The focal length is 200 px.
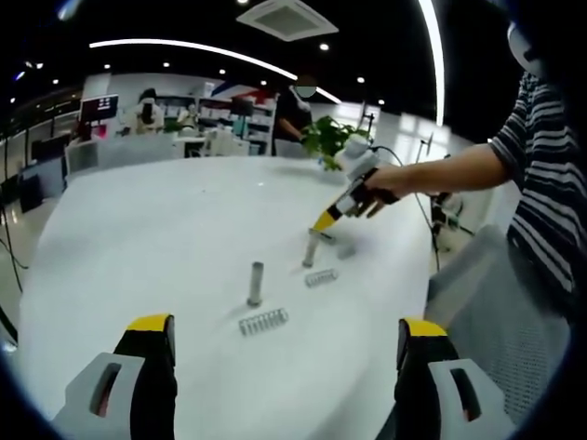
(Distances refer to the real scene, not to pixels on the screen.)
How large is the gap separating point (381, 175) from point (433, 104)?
4764 mm

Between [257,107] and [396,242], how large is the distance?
5392 millimetres

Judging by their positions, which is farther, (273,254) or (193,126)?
(193,126)

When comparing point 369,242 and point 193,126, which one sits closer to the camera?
point 369,242

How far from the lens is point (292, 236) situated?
37.9cm

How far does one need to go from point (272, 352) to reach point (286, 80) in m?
5.766

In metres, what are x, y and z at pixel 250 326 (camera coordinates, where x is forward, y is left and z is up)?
(0.180, 0.044, -0.110)

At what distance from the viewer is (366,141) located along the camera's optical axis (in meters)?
0.329

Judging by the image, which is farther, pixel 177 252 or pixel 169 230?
pixel 169 230

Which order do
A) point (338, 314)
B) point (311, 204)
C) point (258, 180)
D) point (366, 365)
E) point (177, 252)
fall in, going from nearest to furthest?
point (366, 365)
point (338, 314)
point (177, 252)
point (311, 204)
point (258, 180)

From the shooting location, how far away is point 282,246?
1.105 ft

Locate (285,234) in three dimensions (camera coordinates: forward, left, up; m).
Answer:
(0.379, 0.016, -0.029)

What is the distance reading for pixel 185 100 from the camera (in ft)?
11.126

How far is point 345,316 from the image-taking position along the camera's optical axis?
0.215 m

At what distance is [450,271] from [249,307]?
367 millimetres

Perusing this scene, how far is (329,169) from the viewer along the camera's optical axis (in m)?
0.911

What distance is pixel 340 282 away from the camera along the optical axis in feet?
0.905

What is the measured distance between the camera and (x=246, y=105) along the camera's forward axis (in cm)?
325.2

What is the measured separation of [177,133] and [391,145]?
4.537 meters

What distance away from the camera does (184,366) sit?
11.8cm

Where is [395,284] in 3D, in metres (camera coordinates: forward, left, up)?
(0.289, -0.173, -0.107)

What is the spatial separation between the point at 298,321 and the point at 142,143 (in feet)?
4.140

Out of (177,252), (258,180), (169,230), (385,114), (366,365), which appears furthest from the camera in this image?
(385,114)
